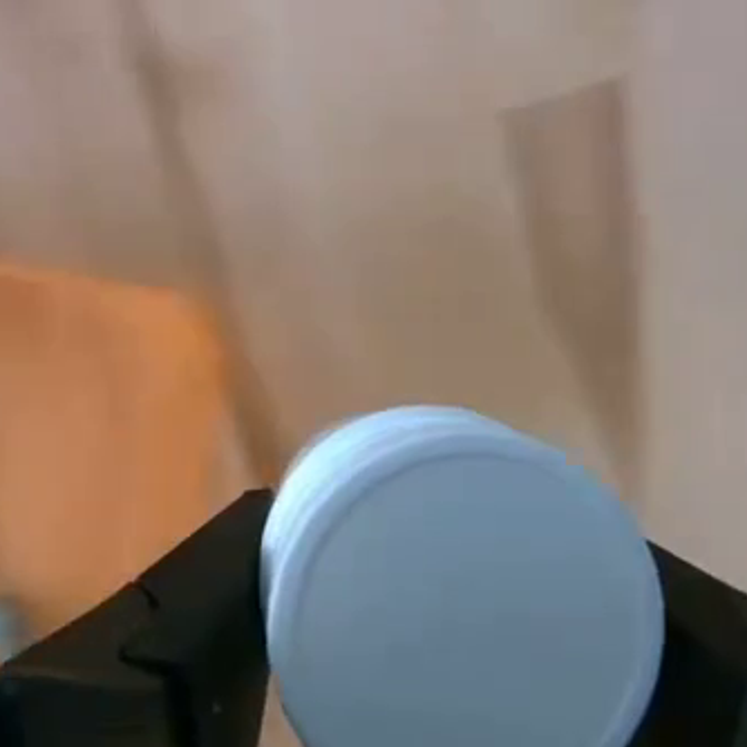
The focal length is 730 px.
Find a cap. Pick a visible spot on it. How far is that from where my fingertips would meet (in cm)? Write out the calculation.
Where the fingertips would meet: at (423, 534), depth: about 11.0 cm
Cap: at (464, 602), depth: about 6.8 cm
Forward = object depth - fingertip depth = 6.8 - 11.0 = -4.2 cm
Right of the fingertips: about 0.0 cm
Down from the fingertips: about -0.1 cm
Straight-line distance = sqrt(forward^2 + right^2 + down^2) = sqrt((-4.2)^2 + 0.0^2 + (-0.1)^2) = 4.2 cm
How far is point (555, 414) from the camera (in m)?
0.205
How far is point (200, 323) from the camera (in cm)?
21.5
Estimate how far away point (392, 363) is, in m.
0.209
